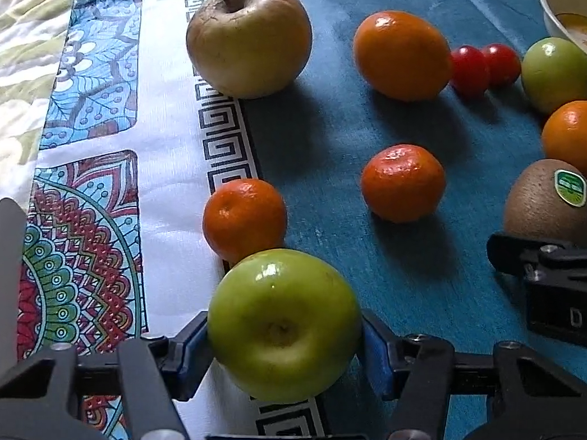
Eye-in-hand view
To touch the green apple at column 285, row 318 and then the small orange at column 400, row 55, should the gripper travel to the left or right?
Right.

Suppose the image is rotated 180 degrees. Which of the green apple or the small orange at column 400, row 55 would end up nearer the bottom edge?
The small orange.

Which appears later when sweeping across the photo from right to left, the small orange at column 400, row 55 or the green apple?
The green apple.

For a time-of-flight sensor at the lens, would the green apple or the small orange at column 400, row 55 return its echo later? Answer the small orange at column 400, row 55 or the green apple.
The small orange.

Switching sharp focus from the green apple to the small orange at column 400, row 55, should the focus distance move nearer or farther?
Farther.

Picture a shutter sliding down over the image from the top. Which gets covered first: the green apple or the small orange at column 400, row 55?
The small orange.

